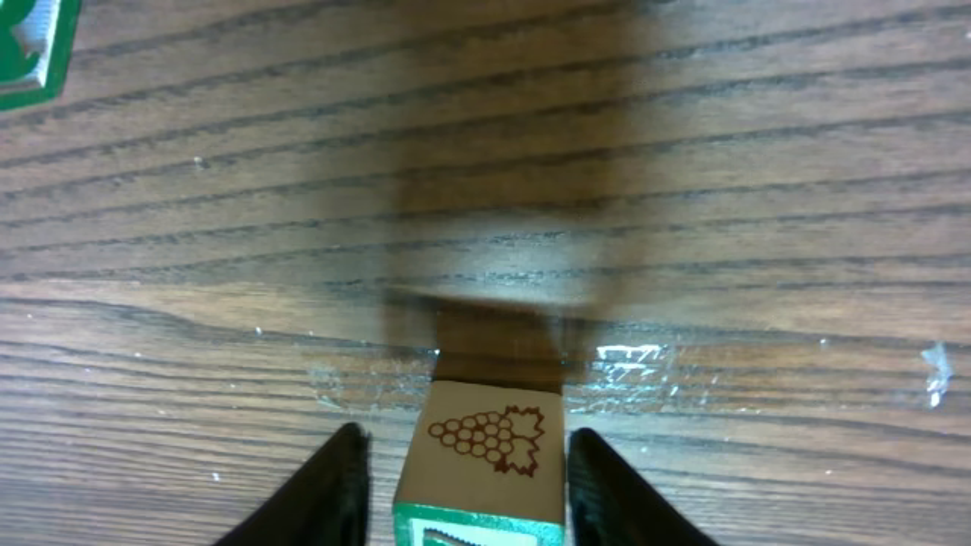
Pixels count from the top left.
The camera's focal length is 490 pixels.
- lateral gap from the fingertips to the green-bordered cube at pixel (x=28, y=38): left by 0.071 m
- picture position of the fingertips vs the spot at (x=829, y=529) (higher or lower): higher
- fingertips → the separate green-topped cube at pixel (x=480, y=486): 0.010 m
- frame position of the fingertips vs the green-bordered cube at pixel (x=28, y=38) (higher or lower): lower
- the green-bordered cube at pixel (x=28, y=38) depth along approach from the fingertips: 0.012 m
